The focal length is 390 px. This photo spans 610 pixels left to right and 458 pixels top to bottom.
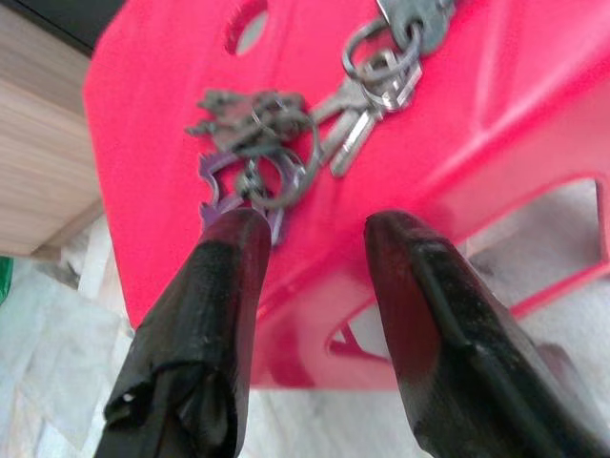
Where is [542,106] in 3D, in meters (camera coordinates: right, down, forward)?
(0.065, -0.033, 0.105)

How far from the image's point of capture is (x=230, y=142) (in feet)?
0.513

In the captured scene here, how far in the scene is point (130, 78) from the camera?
0.263 m

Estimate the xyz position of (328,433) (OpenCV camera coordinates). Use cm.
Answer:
(3.5, 31.0, 57.4)

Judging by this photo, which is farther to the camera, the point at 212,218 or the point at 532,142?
the point at 212,218

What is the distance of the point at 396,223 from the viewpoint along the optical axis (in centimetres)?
9.2

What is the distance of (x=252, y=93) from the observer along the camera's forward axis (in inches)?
7.18

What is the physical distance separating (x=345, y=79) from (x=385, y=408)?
0.511m

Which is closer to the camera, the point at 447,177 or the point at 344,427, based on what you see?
the point at 447,177

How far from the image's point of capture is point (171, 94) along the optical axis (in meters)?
0.229

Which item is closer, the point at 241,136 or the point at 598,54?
the point at 598,54

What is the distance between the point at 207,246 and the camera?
72 mm

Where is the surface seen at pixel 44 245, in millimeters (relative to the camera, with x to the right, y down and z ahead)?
(-708, 53, 1037)

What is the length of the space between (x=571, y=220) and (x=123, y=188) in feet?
1.652

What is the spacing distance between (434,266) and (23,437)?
1320 millimetres

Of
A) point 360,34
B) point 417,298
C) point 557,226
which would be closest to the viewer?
point 417,298

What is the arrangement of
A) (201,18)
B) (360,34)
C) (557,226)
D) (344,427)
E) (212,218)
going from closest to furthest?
(360,34) → (212,218) → (201,18) → (557,226) → (344,427)

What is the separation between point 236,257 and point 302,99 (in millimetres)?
102

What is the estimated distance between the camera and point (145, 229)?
211 millimetres

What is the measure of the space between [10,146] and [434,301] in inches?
34.91

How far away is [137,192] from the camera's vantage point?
22.5 centimetres

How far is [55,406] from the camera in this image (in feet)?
3.157

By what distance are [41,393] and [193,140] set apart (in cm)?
113.1
